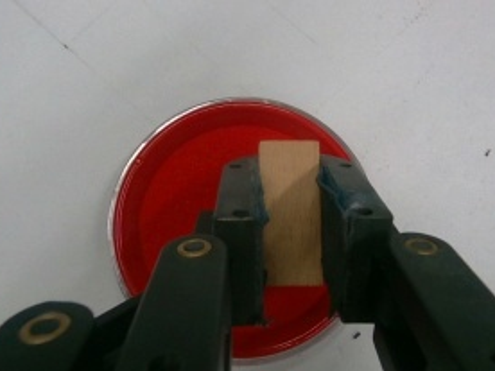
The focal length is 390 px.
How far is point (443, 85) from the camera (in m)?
0.136
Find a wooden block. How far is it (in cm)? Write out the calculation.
Location: (289, 156)
Edges: (288, 140), (292, 285)
Apparent size = √((292 - 288)² + (285 - 140)²) = 145 px
Physical size ≈ 3.8 cm
Distance from the camera = focal length · physical size / apparent size = 390 · 3.8 / 145 = 10.2 cm
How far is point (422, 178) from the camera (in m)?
0.132
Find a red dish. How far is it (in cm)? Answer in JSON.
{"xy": [212, 135], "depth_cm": 11.8}
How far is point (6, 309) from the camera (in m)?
0.121
